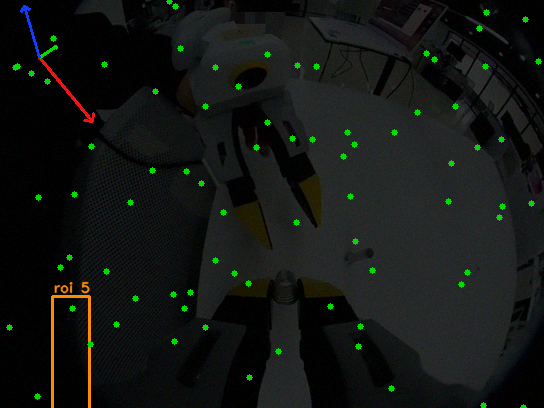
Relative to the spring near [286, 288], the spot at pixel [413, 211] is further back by 5.9 inches.
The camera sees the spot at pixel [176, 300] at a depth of 7.8 inches.
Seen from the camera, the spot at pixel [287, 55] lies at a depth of 3.6 inches.
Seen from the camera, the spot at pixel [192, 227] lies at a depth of 9.5 inches.
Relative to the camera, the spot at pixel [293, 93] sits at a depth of 14.6 inches.
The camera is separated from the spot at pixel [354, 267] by 8.6 inches.
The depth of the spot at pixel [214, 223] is 9.5 inches.
